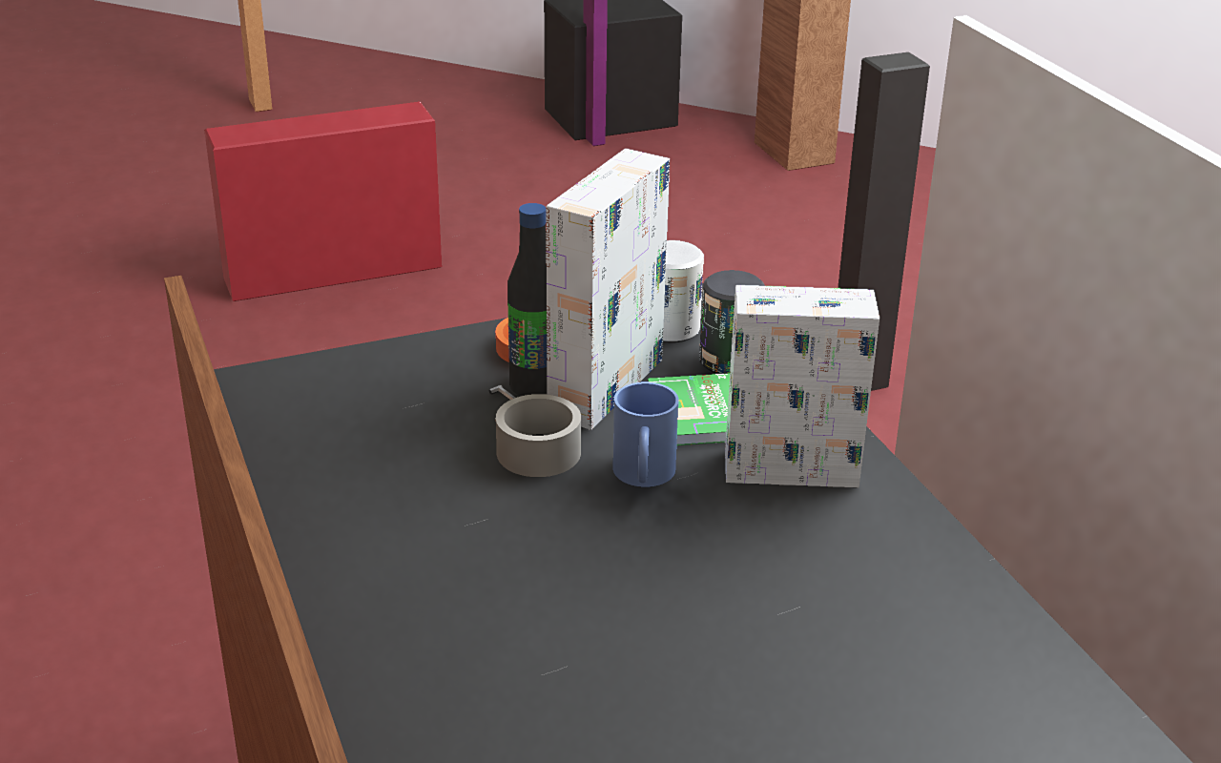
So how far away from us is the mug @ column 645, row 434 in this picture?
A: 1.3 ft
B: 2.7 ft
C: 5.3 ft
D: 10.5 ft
C
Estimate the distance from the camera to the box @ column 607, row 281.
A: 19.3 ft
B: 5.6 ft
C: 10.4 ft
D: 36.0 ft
B
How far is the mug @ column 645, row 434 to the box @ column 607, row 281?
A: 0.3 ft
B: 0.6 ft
B
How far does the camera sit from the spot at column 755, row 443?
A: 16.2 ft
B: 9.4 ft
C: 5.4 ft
C
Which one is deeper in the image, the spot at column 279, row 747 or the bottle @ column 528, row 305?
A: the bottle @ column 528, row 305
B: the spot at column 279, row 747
A
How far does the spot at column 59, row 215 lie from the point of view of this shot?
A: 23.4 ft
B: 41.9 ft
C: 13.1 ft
C
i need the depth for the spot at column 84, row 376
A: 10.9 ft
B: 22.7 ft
A
